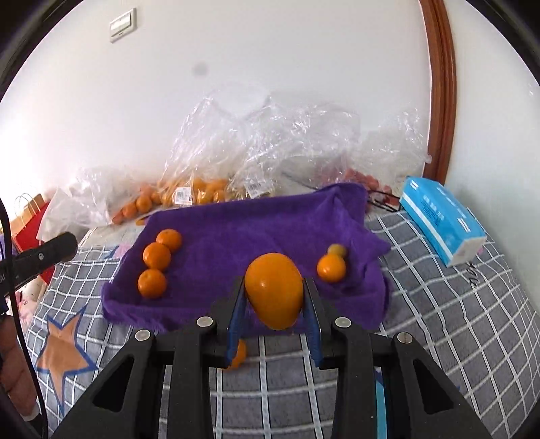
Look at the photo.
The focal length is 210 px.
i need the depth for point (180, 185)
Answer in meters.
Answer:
~0.410 metres
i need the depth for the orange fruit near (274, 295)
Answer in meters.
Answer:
~0.098 metres
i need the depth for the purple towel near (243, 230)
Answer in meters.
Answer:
~0.328 metres
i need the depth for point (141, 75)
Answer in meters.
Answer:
~0.315 metres
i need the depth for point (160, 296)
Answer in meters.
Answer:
~0.229 metres
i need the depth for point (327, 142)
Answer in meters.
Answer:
~0.298 metres
